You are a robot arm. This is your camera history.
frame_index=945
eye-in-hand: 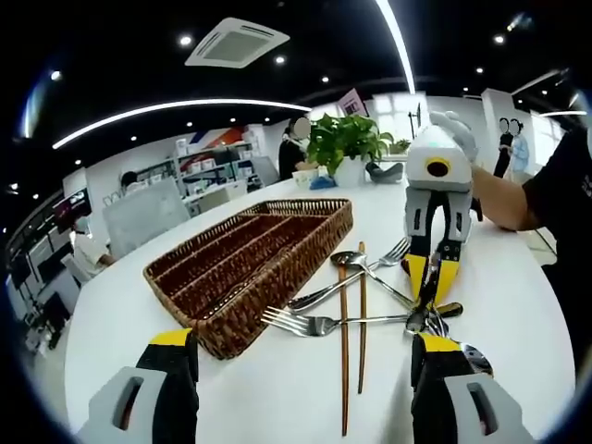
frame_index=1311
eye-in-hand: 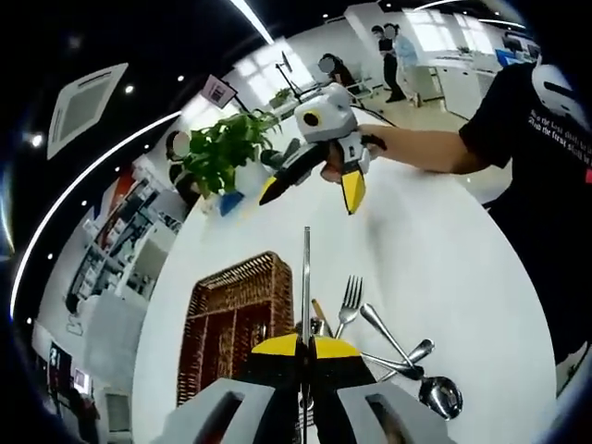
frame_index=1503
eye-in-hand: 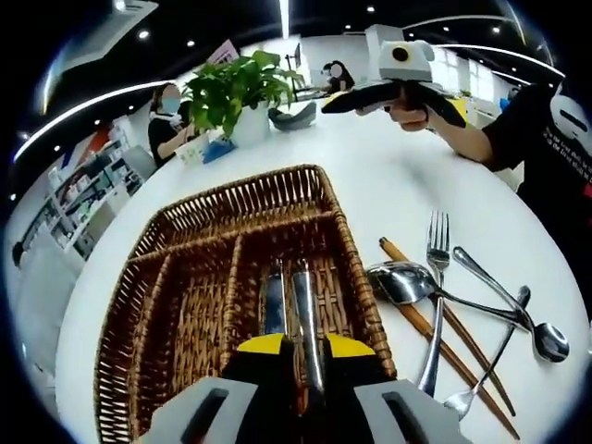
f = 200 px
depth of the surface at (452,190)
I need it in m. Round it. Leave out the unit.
0.22
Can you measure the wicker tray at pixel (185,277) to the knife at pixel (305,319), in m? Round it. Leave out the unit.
0.13
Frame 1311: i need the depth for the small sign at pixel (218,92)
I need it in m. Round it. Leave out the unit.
1.32
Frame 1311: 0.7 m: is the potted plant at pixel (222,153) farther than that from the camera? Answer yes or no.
No
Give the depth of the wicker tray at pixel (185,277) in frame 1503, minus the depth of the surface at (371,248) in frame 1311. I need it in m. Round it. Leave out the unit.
-0.13
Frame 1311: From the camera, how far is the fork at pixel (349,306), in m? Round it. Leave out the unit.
0.26
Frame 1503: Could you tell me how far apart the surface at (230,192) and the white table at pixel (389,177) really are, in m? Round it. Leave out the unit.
0.23
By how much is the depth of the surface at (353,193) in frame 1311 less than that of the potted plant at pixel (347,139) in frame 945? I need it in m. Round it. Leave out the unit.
0.45
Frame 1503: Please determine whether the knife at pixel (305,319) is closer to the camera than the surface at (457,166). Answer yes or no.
Yes
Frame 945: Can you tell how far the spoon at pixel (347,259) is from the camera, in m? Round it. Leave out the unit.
0.26
